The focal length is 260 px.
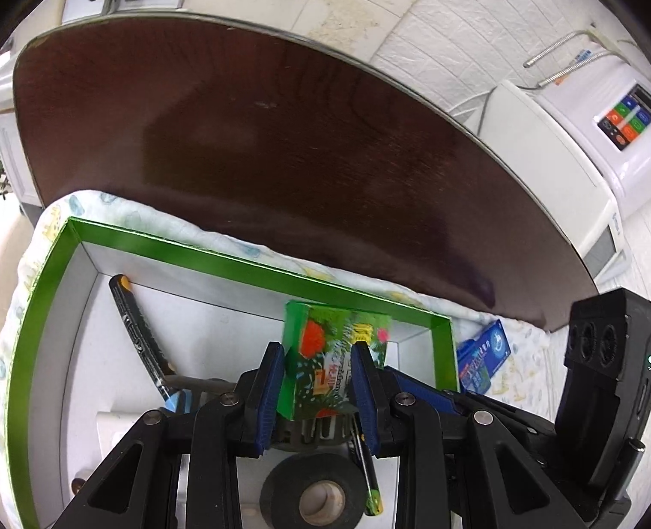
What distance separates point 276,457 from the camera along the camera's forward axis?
145 mm

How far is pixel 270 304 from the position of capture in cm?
17.5

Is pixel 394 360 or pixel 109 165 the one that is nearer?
pixel 109 165

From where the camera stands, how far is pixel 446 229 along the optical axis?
18.4 centimetres

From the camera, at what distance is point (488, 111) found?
449mm

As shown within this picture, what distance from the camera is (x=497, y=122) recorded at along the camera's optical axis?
1.397ft

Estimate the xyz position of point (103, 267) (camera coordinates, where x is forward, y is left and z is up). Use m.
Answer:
(0.141, 0.160, 0.001)

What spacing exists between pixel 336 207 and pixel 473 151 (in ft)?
0.312

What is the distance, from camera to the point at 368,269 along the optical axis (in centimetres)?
23.1

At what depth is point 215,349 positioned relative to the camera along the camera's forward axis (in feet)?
0.546

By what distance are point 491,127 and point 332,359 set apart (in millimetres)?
598

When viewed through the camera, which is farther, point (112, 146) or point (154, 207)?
point (154, 207)

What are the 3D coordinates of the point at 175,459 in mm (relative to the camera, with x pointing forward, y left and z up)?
(56, 47, -60)

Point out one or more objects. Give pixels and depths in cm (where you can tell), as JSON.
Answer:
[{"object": "green-edged tray", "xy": [40, 288]}, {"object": "marker", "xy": [139, 331], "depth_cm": 12.9}, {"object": "green carton", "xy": [334, 364], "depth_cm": 12.2}, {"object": "dark desk", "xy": [279, 138], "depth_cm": 12.9}]

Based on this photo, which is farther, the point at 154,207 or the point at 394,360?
the point at 394,360

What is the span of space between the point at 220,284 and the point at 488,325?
32.2 centimetres

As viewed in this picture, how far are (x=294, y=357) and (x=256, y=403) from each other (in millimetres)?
41

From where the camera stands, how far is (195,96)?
0.336ft
